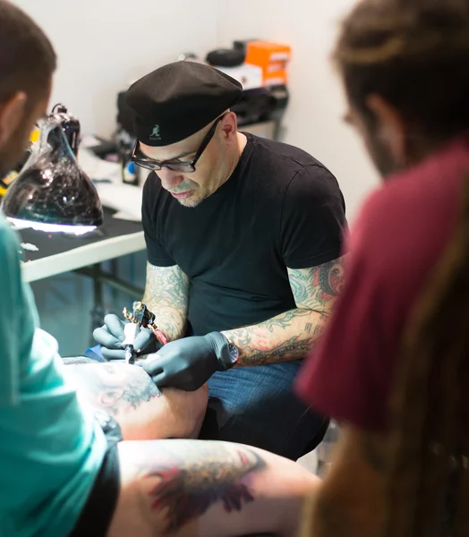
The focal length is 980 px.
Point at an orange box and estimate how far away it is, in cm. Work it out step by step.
Pixel: (269, 60)
Opposite edges: (251, 41), (285, 83)
Span in pixels = √((285 − 251)² + (83 − 41)²) = 54 px
Physical span ≈ 18.0 cm
Depth = focal length × physical span / span in pixels = 980 × 18.0 / 54 = 326.7 cm
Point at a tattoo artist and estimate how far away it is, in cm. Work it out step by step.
Pixel: (231, 258)
Opposite edges: (191, 62), (266, 448)
Span in pixels = √((266 − 191)² + (448 − 62)²) = 393 px
Physical span ≈ 87.8 cm
Depth = focal length × physical span / span in pixels = 980 × 87.8 / 393 = 218.9 cm
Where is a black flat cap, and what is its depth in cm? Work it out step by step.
Pixel: (179, 101)
Opposite edges: (133, 118), (236, 80)
Span in pixels = √((236 − 133)² + (118 − 80)²) = 110 px
Physical span ≈ 23.4 cm
Depth = focal length × physical span / span in pixels = 980 × 23.4 / 110 = 208.5 cm
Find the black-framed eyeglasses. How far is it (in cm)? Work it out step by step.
Pixel: (174, 163)
Opposite edges: (137, 165), (224, 116)
Span in pixels = √((224 − 137)² + (165 − 116)²) = 100 px
Physical span ≈ 21.7 cm
Depth = focal length × physical span / span in pixels = 980 × 21.7 / 100 = 212.7 cm
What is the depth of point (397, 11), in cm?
131.8
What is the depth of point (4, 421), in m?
1.581
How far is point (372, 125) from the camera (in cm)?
137.9
